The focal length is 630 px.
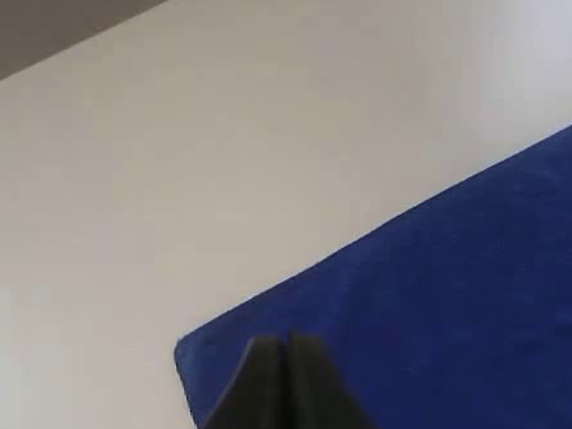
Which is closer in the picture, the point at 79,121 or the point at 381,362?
the point at 381,362

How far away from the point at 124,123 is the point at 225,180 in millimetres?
107

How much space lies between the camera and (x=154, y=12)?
1.896 feet

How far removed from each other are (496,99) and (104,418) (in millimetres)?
358

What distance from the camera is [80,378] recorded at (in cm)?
42.1

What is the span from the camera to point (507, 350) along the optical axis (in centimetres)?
37.5

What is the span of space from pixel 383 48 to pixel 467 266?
0.682 ft

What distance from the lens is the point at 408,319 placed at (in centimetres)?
39.2

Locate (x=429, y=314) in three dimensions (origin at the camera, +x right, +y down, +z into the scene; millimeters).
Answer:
(89, 61, 392)

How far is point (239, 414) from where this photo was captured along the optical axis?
0.087 metres

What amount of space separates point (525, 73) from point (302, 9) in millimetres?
193

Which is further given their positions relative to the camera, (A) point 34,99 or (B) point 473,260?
(A) point 34,99

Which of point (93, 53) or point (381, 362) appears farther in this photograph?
point (93, 53)

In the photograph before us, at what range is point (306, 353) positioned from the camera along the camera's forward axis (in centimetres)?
10.7

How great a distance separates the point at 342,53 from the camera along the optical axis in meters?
0.525

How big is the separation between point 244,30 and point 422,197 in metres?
0.223

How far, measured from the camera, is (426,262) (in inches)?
16.19

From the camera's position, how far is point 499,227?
41.7 cm

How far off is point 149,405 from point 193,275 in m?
0.092

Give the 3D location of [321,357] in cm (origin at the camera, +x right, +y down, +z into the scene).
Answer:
(0.6, 2.3, 10.3)

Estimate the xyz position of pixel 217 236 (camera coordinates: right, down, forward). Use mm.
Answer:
(-50, 16, 458)
